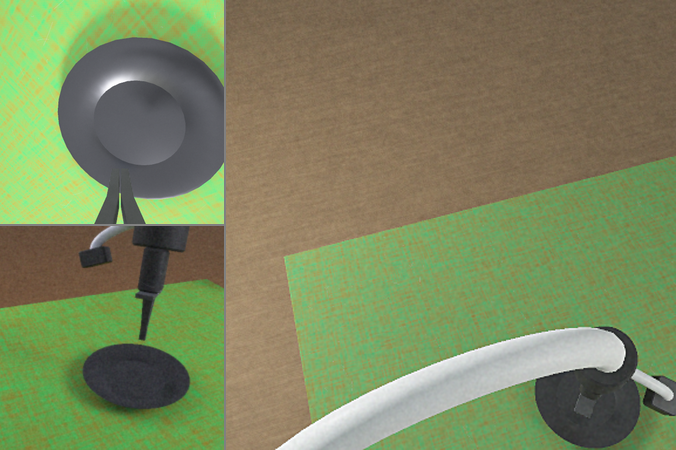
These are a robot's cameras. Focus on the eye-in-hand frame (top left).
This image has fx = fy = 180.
Along the depth axis, the plate at (146,116) lies beyond point (155,21) by 3 cm.
As the crow flies, the plate at (146,116) to point (130,42) is 7 cm.
The distance between the camera and point (156,136) comes out to 17 cm.
The 3D distance between point (156,136) and point (2,172) comes to 26 cm.
The segment joining point (182,128) and point (155,21) has a length of 10 cm.
